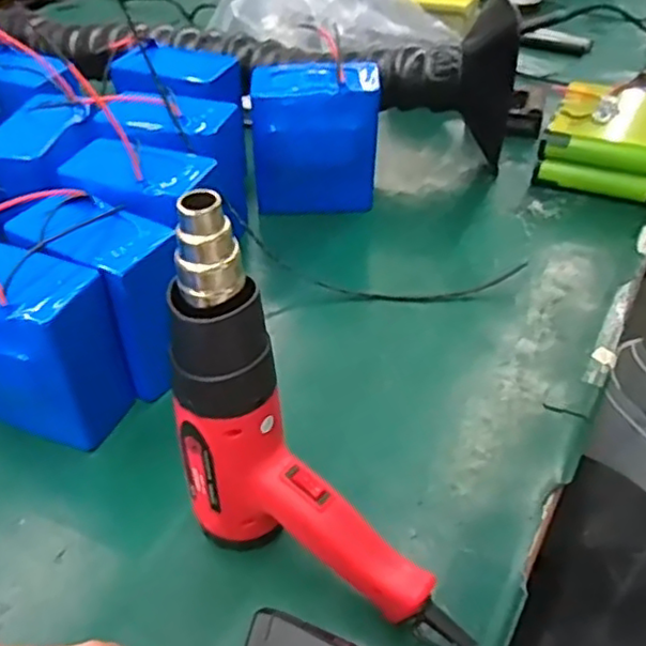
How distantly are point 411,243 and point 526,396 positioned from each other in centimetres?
29.0

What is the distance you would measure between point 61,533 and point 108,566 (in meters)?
0.054

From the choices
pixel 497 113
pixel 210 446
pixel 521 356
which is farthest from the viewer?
pixel 497 113

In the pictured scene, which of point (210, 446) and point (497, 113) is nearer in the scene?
point (210, 446)

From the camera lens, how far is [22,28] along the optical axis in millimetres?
1084

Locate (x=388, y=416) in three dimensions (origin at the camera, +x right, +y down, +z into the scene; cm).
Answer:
(5.7, 8.5, 59.6)

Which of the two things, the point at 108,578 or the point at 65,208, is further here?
the point at 65,208

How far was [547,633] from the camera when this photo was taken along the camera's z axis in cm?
59.1

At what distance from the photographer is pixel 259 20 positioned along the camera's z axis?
96.7 cm

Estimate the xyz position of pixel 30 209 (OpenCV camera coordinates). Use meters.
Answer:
(-0.253, -0.095, 0.584)

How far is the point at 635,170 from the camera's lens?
0.841 meters

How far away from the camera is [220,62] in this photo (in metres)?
0.861

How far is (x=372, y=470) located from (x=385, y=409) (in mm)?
66

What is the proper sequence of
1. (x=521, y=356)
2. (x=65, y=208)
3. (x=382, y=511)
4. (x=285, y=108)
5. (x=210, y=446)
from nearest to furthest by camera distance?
(x=210, y=446)
(x=382, y=511)
(x=65, y=208)
(x=521, y=356)
(x=285, y=108)

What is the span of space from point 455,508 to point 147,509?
0.810 ft

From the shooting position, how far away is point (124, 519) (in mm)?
516

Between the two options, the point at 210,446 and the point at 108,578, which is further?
the point at 108,578

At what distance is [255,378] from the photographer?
1.325ft

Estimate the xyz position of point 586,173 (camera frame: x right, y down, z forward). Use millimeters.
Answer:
(308, -168, 868)

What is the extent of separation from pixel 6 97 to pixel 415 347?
56.5 cm

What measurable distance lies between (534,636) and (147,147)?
58.0 cm

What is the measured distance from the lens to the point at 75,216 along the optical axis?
590 mm

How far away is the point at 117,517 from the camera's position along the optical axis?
0.518 meters
